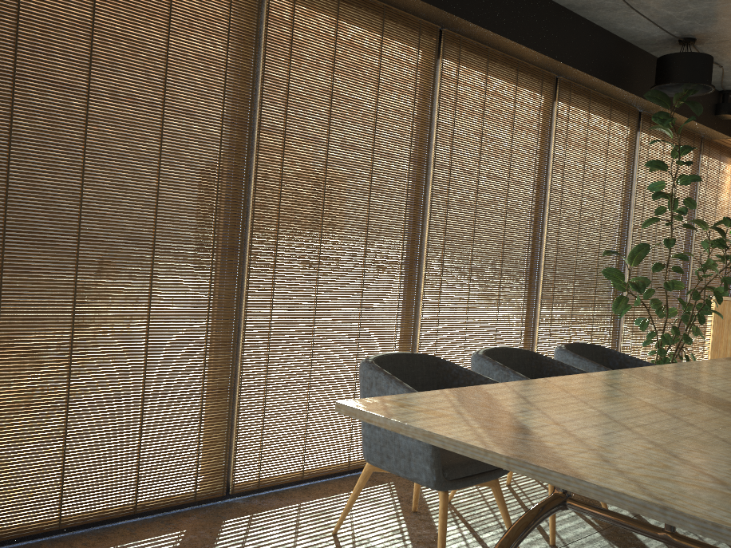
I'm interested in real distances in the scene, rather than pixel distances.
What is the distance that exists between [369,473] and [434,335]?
5.41 feet

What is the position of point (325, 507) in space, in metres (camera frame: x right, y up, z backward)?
(-0.23, -1.33, -4.04)

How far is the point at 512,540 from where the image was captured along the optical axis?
97.2 inches

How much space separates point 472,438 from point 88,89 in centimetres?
243

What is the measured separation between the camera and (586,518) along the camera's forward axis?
416 cm

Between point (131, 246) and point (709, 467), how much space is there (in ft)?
8.94

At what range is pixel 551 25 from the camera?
5.38 metres

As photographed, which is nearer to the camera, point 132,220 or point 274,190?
point 132,220

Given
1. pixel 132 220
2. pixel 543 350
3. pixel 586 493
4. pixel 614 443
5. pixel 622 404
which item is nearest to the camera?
pixel 586 493

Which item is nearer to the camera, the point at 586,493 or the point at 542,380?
the point at 586,493

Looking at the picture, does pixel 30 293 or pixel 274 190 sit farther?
pixel 274 190

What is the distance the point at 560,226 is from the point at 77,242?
411cm

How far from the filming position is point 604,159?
6.51 metres

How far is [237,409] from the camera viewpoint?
4.02 m

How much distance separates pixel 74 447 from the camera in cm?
342

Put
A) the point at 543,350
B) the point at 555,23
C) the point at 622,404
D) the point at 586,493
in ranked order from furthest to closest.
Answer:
the point at 543,350
the point at 555,23
the point at 622,404
the point at 586,493

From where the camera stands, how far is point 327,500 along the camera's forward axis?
4.15 m

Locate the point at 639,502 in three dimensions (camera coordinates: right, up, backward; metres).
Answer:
(0.66, -0.55, -1.69)

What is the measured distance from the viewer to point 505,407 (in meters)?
2.65

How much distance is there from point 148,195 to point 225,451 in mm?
1486

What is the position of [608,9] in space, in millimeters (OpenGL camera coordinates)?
(1883, 2053, -5450)

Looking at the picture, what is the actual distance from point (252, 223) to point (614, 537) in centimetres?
267

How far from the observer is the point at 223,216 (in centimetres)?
387
